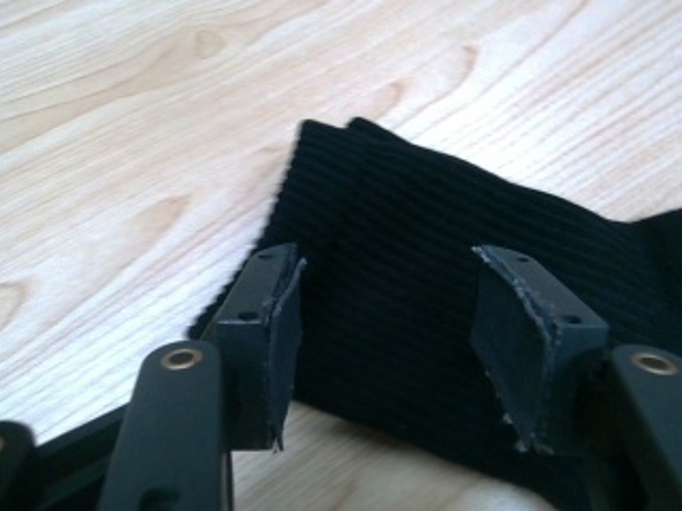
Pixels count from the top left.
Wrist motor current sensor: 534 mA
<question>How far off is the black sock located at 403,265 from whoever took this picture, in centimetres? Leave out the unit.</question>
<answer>11.1</answer>
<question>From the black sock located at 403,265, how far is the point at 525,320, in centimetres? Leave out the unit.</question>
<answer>3.8</answer>
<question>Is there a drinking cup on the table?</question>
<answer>No, there isn't.</answer>
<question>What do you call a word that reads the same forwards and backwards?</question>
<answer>A palindrome.</answer>
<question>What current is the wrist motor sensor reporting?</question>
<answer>The wrist motor sensor is reporting 534 mA.</answer>
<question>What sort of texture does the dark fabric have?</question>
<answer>It has a ribbed texture with fine parallel ridges.</answer>
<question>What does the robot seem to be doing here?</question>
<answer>It seems to be reaching with its open gripper to pick up or handle a piece of cloth.</answer>
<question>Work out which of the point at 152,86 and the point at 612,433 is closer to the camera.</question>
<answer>point at 612,433</answer>
